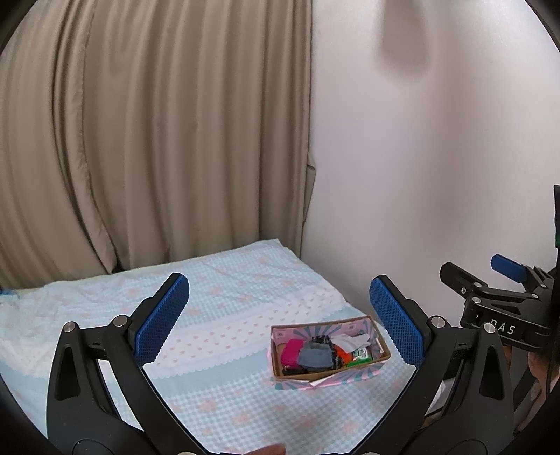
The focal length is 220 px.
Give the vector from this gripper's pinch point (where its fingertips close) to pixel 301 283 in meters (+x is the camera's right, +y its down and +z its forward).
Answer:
(0.100, 0.261, 0.804)

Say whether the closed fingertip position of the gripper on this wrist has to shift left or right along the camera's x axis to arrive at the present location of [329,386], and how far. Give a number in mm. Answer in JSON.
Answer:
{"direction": "right", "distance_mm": 146}

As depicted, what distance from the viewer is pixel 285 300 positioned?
0.837 meters

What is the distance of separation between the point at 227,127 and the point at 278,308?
0.796 m

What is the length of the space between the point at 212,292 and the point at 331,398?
2.007 ft

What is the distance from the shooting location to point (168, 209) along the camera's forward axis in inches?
35.45

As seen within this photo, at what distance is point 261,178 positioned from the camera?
1113 mm

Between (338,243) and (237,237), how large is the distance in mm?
514

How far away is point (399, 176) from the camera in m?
0.651

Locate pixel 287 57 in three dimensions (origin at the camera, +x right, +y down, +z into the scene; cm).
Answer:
(4.1, -77.2, 82.6)

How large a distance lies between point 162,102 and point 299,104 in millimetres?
659

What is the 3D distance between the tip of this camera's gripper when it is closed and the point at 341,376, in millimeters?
521

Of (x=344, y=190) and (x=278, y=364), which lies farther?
(x=344, y=190)

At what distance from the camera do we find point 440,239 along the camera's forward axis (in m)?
0.541

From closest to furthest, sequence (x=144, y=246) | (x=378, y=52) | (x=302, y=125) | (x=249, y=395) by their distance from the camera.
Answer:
1. (x=249, y=395)
2. (x=378, y=52)
3. (x=144, y=246)
4. (x=302, y=125)

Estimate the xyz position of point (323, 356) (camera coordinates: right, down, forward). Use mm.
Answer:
(119, 372, 480)

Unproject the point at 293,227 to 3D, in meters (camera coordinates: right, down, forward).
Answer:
(0.082, 0.055, 1.218)

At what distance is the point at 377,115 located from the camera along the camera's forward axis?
66.9 centimetres

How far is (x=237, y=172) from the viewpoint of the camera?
39.40 inches

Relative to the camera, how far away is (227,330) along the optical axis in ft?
2.189

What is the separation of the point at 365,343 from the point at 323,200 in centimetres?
69.1

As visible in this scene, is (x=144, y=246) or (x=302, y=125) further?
(x=302, y=125)

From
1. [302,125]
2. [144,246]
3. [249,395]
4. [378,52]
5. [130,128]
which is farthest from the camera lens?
[302,125]

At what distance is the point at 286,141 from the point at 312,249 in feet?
1.963

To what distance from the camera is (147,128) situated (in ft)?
2.467

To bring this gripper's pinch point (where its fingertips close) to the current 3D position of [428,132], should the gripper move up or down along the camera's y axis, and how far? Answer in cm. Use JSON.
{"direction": "up", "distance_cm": 30.1}

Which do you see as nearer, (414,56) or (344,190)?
(414,56)
